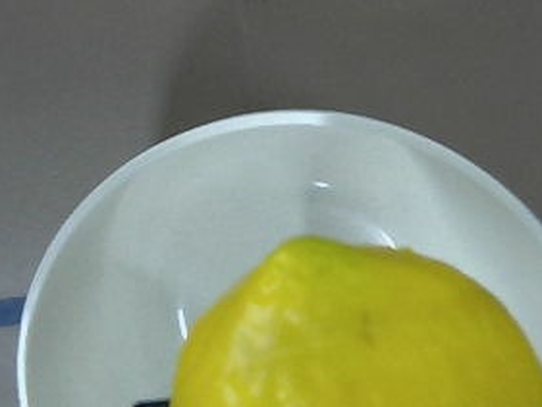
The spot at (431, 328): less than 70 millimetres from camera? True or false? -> false
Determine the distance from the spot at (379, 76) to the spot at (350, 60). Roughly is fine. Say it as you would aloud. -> ten millimetres
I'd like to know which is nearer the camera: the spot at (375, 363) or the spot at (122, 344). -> the spot at (375, 363)
